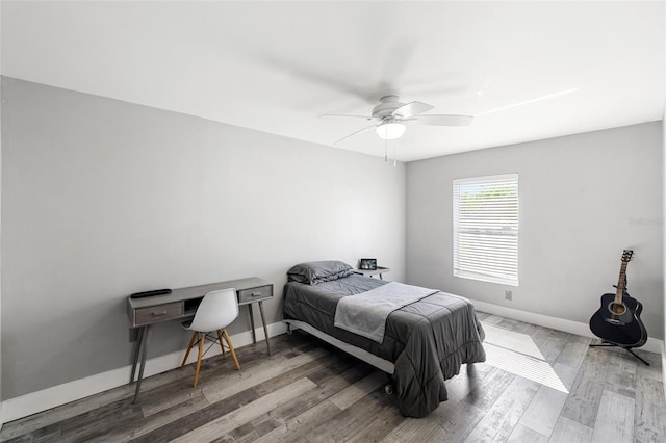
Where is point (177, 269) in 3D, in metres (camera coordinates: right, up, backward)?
(-1.58, -0.49, -2.80)

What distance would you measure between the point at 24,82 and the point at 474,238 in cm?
534

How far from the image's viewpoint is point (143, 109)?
260 centimetres

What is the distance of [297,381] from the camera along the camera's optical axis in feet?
8.29

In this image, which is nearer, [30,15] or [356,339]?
[30,15]

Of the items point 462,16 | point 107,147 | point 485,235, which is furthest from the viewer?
point 485,235

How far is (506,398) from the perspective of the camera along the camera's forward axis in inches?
88.7

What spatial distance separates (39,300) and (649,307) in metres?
5.82

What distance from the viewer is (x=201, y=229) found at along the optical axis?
116 inches

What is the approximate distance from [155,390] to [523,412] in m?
3.01

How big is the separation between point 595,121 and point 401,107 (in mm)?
2509

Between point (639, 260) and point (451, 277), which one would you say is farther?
point (451, 277)

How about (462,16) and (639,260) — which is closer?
(462,16)

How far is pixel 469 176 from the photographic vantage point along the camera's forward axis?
4.39m

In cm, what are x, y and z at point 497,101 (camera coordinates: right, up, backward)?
(150, 109, -251)

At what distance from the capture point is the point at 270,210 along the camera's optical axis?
3.47 m

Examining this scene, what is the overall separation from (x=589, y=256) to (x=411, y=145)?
2.60m

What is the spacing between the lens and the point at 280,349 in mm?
3119

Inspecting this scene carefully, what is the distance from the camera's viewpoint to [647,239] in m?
3.03

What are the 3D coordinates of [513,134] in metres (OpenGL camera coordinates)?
(2.29, 1.10, -3.49)

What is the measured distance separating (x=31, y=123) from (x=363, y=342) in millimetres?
3211

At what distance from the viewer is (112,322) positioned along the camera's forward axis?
2.44 m

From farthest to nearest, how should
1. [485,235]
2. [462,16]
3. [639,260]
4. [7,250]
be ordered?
[485,235], [639,260], [7,250], [462,16]
